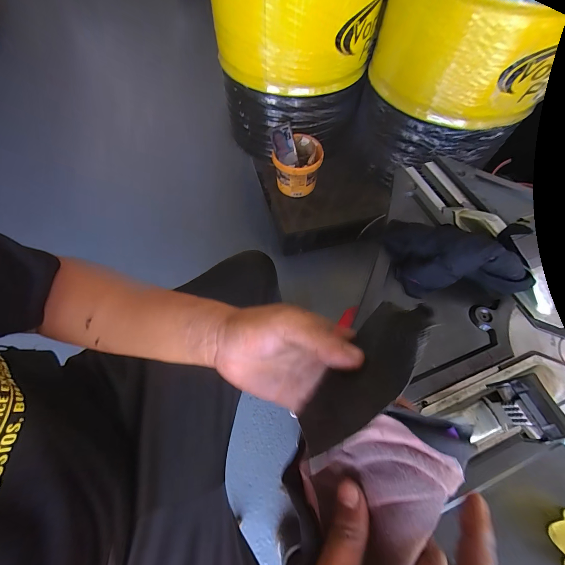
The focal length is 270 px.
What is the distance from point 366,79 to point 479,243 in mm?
1005

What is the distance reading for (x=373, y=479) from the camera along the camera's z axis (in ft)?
0.59

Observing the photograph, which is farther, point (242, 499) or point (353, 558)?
point (242, 499)

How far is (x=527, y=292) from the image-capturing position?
353 millimetres

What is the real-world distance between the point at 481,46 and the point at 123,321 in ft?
3.39

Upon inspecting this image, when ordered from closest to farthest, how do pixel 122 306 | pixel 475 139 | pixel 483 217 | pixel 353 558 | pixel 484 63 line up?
pixel 353 558 → pixel 122 306 → pixel 483 217 → pixel 484 63 → pixel 475 139

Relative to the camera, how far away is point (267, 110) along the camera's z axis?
0.97 metres

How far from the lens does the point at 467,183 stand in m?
0.46

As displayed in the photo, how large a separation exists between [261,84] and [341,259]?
0.68m

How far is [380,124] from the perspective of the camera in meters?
1.01

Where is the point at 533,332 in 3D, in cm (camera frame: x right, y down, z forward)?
(32.1, 6.4, 34.4)

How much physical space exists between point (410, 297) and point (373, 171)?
35.24 inches

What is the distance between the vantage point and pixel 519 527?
25.6 centimetres

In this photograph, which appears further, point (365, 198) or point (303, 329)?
point (365, 198)

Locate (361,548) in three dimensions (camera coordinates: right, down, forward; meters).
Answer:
(0.048, 0.162, 0.164)

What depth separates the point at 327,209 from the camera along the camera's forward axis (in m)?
1.07

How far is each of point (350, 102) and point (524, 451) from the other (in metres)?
1.12

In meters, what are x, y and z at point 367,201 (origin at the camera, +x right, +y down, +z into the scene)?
(0.334, -0.320, 1.062)

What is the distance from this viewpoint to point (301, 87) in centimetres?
88.7

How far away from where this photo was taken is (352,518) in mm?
172

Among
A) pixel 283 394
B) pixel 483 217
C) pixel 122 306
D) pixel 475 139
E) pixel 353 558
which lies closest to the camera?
pixel 353 558

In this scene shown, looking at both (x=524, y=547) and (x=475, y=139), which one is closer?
(x=524, y=547)

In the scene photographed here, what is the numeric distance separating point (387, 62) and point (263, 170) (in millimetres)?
623
